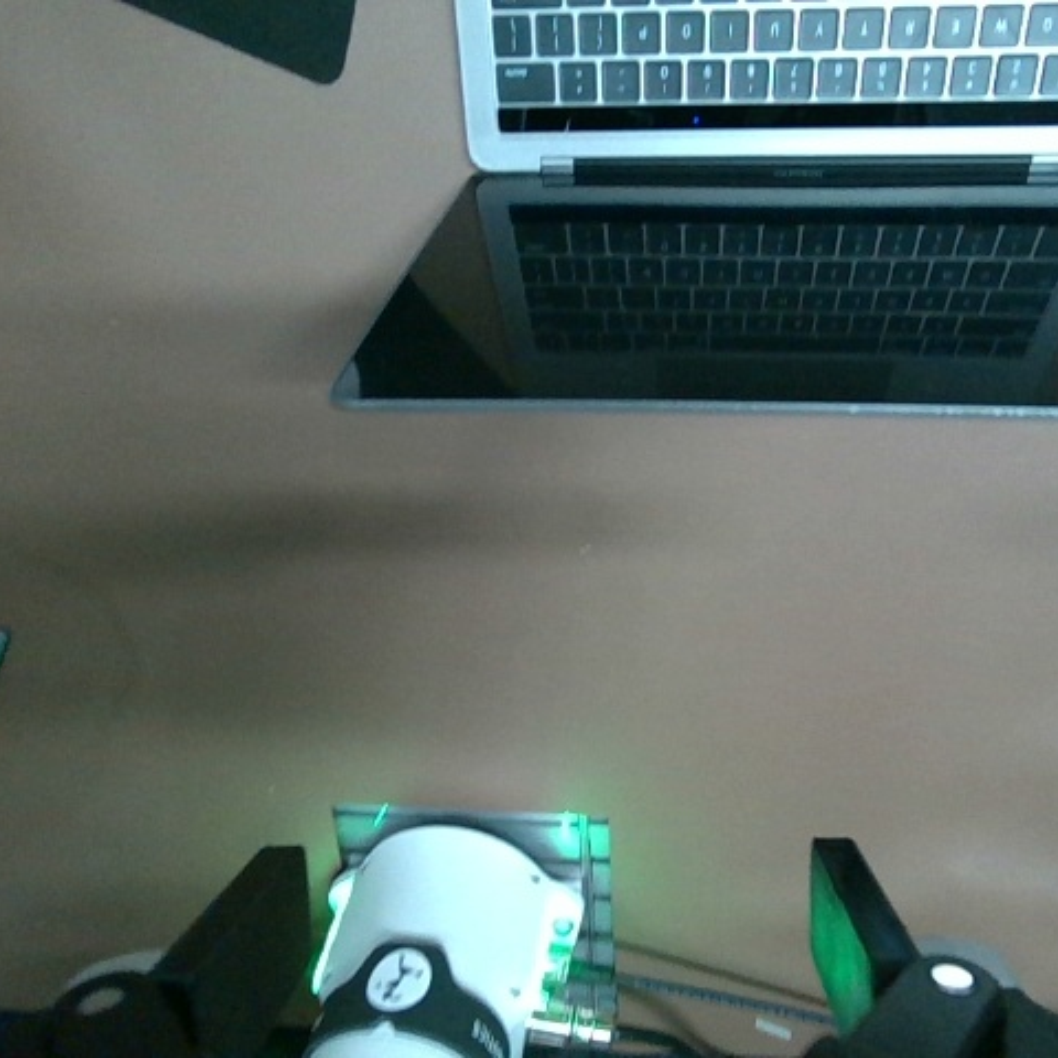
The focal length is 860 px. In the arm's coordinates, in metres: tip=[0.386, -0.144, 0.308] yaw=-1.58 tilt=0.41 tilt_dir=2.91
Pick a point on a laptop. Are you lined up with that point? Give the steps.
Laptop: at (739, 203)
Spot straight below the gripper: (652, 373)
Gap right in the picture ~ 0.039 m
Gap up in the picture ~ 0.085 m
Picture right, in the arm's axes = (cos(yaw), sin(yaw)) = (cos(-1.58), sin(-1.58)) = (-0.009, -1.000)
Picture up, in the arm's axes = (-sin(yaw), cos(yaw)) = (1.000, -0.009)
Move = gap right * picture right + gap up * picture up = 0.039 * (-0.009, -1.000) + 0.085 * (1.000, -0.009) = (0.085, -0.040) m
Target = tip + move = (0.386, -0.144) + (0.085, -0.040) = (0.471, -0.184) m
Distance to move = sqrt(0.085**2 + (-0.040)**2) = 0.094 m
Lined up (within 0.02 m)? 0.094 >= 0.02, so no
